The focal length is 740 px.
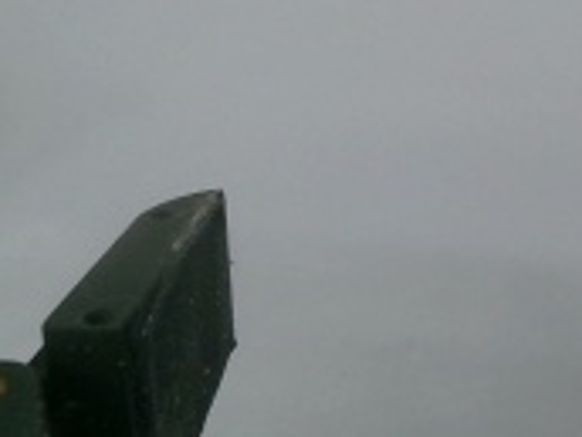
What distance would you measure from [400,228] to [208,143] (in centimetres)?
7.5

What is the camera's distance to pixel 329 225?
20.1 cm

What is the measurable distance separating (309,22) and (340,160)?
0.084 meters

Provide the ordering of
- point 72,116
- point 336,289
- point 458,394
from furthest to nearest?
point 72,116
point 336,289
point 458,394

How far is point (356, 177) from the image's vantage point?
212 mm

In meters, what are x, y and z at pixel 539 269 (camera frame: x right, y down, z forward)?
(0.062, 0.013, 0.176)

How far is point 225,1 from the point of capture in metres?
0.302

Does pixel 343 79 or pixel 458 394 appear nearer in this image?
pixel 458 394

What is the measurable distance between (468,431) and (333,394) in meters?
0.031

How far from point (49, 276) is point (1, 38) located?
0.144 m

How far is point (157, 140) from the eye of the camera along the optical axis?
0.244m

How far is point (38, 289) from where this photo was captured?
0.673 feet

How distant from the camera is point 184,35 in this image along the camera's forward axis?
28.9cm

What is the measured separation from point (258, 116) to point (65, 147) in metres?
0.063

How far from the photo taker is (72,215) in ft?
0.738

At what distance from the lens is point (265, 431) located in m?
0.161

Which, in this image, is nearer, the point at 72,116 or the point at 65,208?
the point at 65,208

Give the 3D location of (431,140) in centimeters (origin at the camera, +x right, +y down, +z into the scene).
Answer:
(4.3, -2.4, 21.9)

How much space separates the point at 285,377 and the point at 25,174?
121 millimetres

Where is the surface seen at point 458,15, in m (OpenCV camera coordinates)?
(0.062, -0.075, 0.265)

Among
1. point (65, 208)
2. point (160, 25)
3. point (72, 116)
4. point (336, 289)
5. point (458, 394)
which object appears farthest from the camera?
point (160, 25)

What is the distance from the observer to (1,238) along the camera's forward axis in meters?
0.223

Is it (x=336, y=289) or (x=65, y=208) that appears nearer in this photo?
(x=336, y=289)
